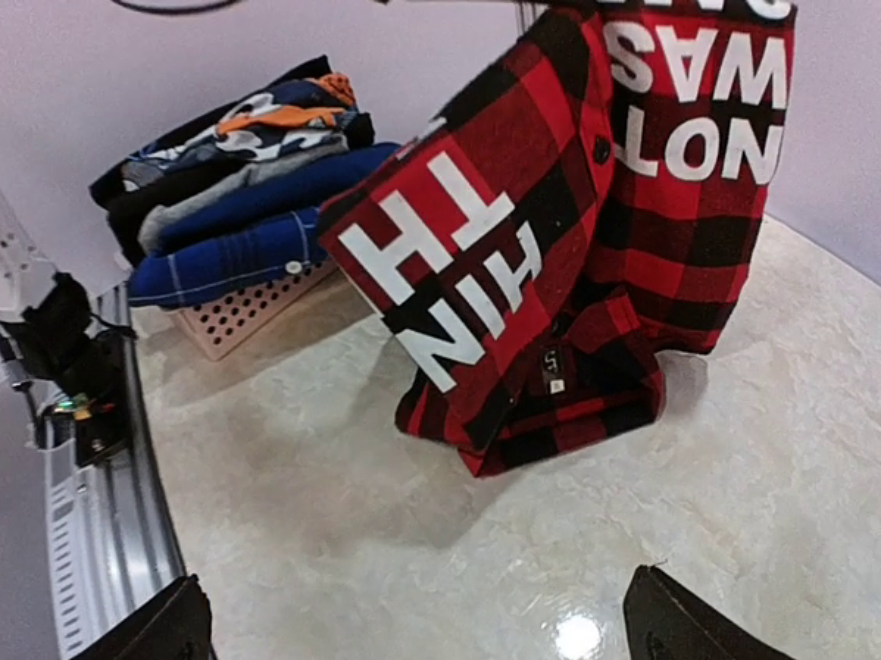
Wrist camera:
In the pointing direction, the distance still to close between the jaws and the pinkish perforated basket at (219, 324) is 369 millimeters.
Viewed through the wrist-mounted camera, the plaid shirt at (575, 221) is displaced vertically from the gripper's boresight by 49 millimeters up.
The plaid shirt at (575, 221) appears at a camera distance of 225 millimeters.
